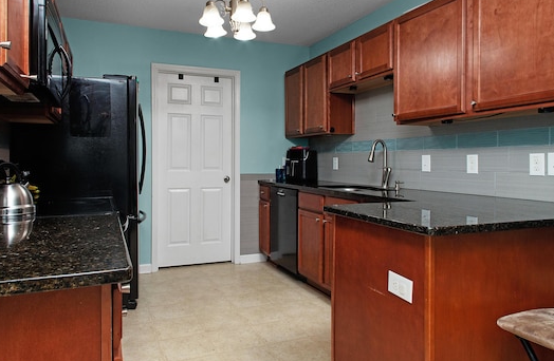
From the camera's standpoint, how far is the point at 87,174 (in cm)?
268

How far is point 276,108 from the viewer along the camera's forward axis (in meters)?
4.51

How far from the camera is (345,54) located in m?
3.39

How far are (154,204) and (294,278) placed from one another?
1595mm

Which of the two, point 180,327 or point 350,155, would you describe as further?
point 350,155

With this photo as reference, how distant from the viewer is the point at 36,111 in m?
1.95

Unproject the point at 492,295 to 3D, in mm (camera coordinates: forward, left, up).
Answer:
(1506, -796, -425)

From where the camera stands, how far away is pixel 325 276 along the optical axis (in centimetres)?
321

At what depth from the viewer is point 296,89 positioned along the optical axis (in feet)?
13.9

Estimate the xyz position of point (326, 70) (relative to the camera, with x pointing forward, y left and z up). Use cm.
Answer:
(369, -46, 104)

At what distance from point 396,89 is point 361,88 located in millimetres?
765

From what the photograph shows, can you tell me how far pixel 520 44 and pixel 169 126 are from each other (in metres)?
3.12

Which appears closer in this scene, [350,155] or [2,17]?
[2,17]

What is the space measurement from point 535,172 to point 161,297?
2811mm

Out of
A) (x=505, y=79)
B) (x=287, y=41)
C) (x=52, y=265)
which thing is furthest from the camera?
(x=287, y=41)

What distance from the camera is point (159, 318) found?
9.24ft

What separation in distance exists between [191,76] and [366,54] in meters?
1.93

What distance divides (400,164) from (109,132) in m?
2.31

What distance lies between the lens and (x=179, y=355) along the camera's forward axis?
2.29 meters

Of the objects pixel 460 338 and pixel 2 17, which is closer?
pixel 2 17

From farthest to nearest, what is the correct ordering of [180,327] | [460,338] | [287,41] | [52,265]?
[287,41], [180,327], [460,338], [52,265]

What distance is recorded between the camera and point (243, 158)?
172 inches

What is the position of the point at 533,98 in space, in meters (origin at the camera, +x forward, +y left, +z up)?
(1.95, -1.23, 0.40)
